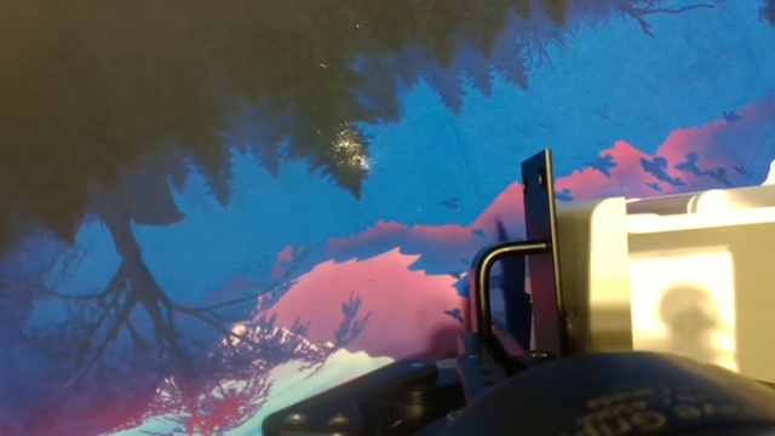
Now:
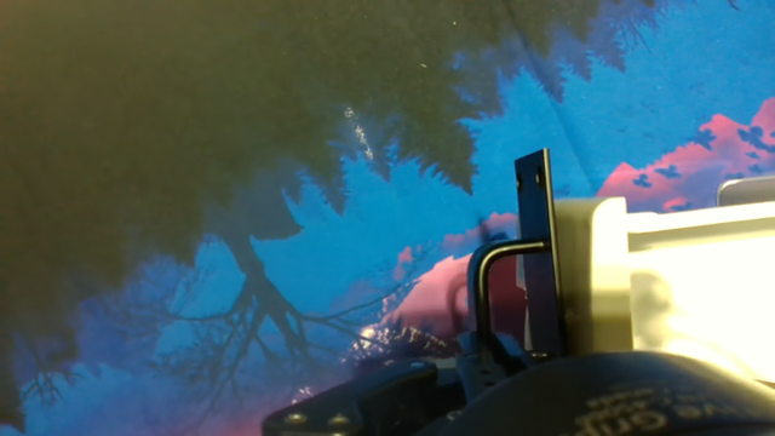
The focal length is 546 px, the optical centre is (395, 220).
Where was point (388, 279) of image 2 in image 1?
[265, 276]
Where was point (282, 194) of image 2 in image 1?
[168, 180]
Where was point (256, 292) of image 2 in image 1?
[131, 276]
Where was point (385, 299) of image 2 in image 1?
[260, 297]
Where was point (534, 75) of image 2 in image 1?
[434, 85]
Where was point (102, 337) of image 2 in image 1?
out of view
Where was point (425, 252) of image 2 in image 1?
[306, 253]
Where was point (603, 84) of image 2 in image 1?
[503, 100]
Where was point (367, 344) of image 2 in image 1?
[236, 341]
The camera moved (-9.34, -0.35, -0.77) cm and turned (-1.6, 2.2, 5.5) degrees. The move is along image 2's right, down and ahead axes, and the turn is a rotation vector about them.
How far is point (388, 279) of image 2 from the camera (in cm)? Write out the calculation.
Same point in image 1: (265, 276)
Lens distortion: small
Corrected for the turn = (265, 276) rotated by (1.6, -2.2, -5.5) degrees = (248, 274)
Parallax in x = 248 − 388 = -140 px
Pixels from centre = 248 − 395 = -147 px
Depth = (focal length × move right − pixels from centre × move ahead) ÷ parallax = (546 × (-9.34) − (-147) × (-0.77)) ÷ (-140) = (-5099.64 − 113.19) ÷ (-140) = -5212.83 ÷ (-140) = 37.2 cm
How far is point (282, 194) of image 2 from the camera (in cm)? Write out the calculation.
Same point in image 1: (168, 180)
Lens distortion: small
Corrected for the turn = (168, 180) rotated by (1.6, -2.2, -5.5) degrees = (139, 187)
Parallax in x = 139 − 282 = -143 px
Pixels from centre = 139 − 395 = -256 px
Depth = (focal length × move right − pixels from centre × move ahead) ÷ parallax = (546 × (-9.34) − (-256) × (-0.77)) ÷ (-143) = (-5099.64 − 197.12) ÷ (-143) = -5296.76 ÷ (-143) = 37.0 cm
